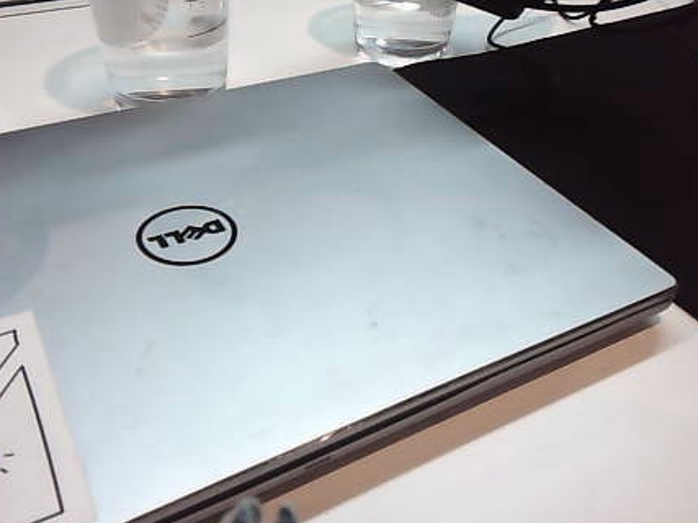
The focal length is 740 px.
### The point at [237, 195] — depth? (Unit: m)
I'd say 0.327 m.

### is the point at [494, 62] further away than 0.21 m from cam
yes

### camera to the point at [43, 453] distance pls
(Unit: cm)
About 22.0 cm from the camera.

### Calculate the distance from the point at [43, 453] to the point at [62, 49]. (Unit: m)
Around 0.337 m, point to point.

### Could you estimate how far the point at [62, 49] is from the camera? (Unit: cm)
Maybe 47.7 cm.

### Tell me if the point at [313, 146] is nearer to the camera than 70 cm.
yes

